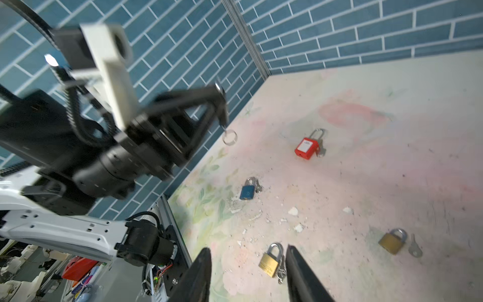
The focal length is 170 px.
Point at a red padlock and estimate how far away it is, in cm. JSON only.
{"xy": [309, 146], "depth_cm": 41.5}
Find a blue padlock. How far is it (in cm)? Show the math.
Location: (252, 188)
Endpoints: (239, 197), (258, 181)
Span in the image = √((258 - 239)² + (197 - 181)²) = 25 px
True span ≈ 6.5 cm
Depth = focal length · true span / span in the image = 170 · 6.5 / 25 = 44.2 cm
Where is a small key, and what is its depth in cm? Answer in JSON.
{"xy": [415, 251], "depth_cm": 23.4}
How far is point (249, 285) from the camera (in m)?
0.331
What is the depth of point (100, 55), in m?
0.148
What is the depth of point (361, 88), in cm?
45.4
